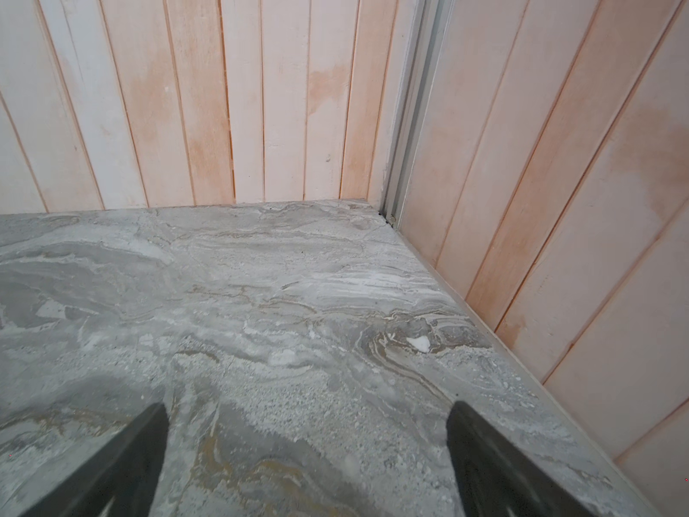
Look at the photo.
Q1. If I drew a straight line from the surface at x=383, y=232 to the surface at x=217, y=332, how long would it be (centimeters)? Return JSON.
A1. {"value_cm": 28.2}

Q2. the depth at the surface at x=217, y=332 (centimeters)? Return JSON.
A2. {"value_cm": 25.9}

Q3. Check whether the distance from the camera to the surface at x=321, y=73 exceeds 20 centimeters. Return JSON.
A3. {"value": true}

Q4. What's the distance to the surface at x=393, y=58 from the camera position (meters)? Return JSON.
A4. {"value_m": 0.449}

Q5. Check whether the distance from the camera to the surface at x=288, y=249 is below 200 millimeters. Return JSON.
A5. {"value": false}

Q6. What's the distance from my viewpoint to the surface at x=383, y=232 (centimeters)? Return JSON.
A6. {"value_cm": 45.3}

